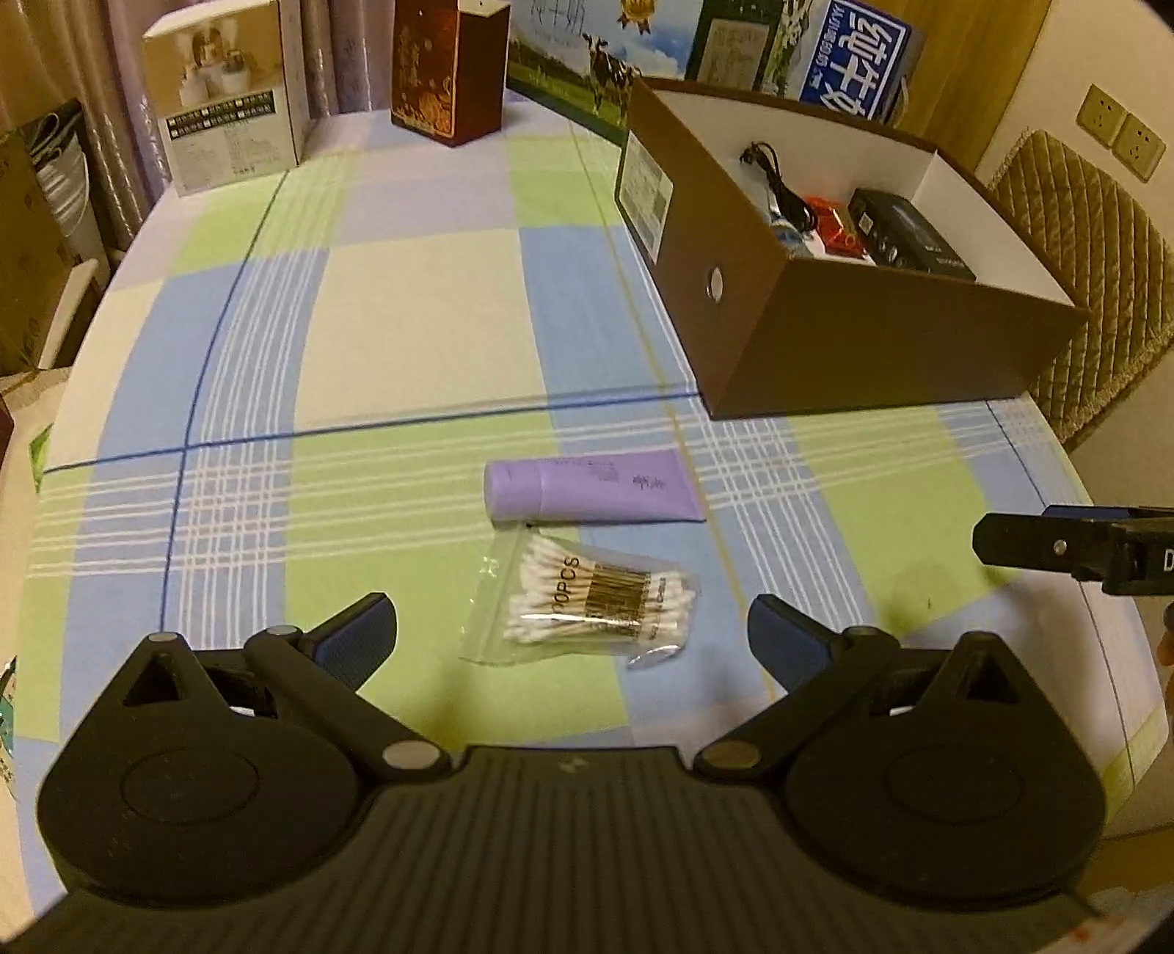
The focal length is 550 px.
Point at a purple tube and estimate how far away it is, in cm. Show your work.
Location: (591, 489)
Edge pixels: (592, 454), (594, 525)
Span in pixels = √((594 - 592)² + (525 - 454)²) = 71 px
Actual span ≈ 3.4 cm
Depth = focal length × actual span / span in pixels = 550 × 3.4 / 71 = 26.3 cm
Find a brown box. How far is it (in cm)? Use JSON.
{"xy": [866, 344], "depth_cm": 27.4}
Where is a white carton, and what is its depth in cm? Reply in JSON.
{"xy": [223, 96], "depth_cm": 32.7}
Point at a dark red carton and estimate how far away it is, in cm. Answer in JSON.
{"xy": [447, 70], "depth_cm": 39.1}
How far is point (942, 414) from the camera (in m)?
0.352
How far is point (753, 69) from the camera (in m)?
0.417
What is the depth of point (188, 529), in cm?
23.9
